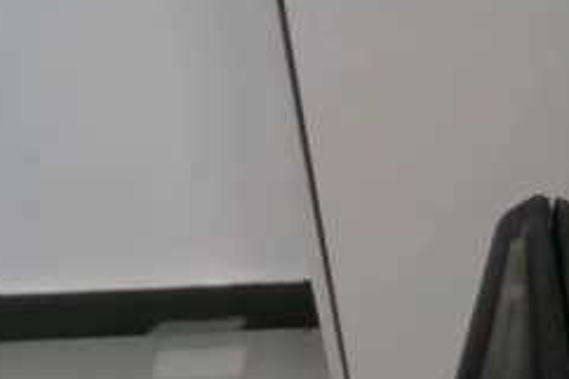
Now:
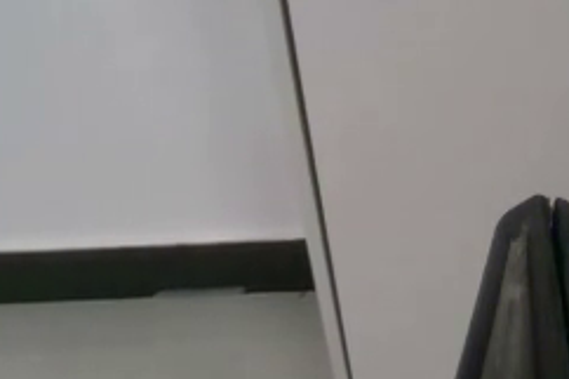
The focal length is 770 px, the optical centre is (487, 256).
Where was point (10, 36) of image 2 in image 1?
[35, 100]
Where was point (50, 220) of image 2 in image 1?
[68, 265]
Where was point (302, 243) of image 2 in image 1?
[307, 283]
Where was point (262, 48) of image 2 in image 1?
[272, 110]
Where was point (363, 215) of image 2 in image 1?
[370, 285]
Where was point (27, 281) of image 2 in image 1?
[44, 321]
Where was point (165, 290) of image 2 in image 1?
[176, 330]
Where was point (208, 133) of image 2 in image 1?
[219, 186]
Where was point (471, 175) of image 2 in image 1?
[469, 250]
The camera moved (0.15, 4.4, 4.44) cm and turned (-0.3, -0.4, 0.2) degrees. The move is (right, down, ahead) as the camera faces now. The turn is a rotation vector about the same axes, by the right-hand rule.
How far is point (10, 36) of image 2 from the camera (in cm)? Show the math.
In image 1: (35, 100)
Lens distortion: small
With the camera's turn undone = (35, 100) rotated by (0.3, 0.4, -0.2) degrees = (41, 98)
Parallax in y = 98 − 36 = 62 px
Pixels from centre = 98 − 256 = -158 px
Depth = (focal length × move down − pixels from centre × move ahead) / parallax = (770 × 4.4 − (-158) × 4.44) / 62 = (3388 − (-701.52)) / 62 = 4089.52 / 62 = 66.0 cm
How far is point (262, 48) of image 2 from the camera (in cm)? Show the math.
In image 1: (272, 110)
Lens distortion: small
With the camera's turn undone = (272, 110) rotated by (0.3, 0.4, -0.2) degrees = (277, 107)
Parallax in y = 107 − 48 = 59 px
Pixels from centre = 107 − 256 = -149 px
Depth = (focal length × move down − pixels from centre × move ahead) / parallax = (770 × 4.4 − (-149) × 4.44) / 59 = (3388 − (-661.56)) / 59 = 4049.56 / 59 = 68.6 cm
